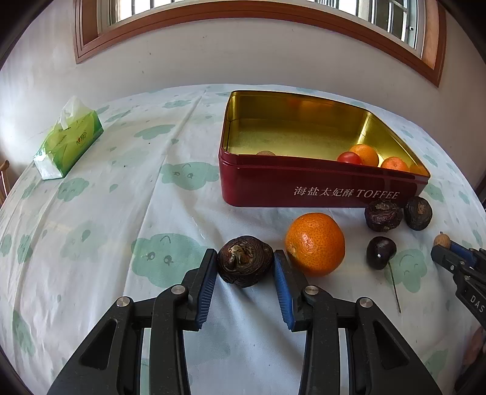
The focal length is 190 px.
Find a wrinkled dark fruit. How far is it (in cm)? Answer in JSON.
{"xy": [245, 258], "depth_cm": 10.8}
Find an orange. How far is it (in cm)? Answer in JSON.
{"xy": [314, 239], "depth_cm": 9.9}
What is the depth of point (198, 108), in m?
0.308
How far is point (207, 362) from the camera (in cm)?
8.2
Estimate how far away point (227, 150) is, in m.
0.213
